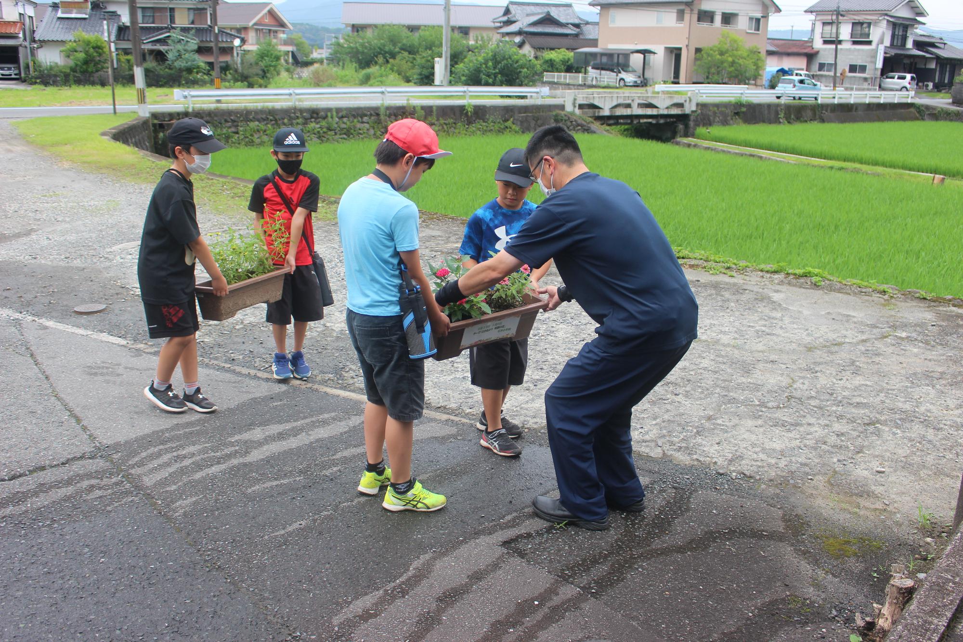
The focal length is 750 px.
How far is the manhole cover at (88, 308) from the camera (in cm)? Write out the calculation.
Edges: (72, 309), (107, 307)
Actual size ≈ 28.6 cm
Apparent size = sqrt((107 - 72)^2 + (309 - 307)^2) = 35 px
Depth = focal length * actual size / apparent size = 750 * 28.6 / 35 = 612.9 cm
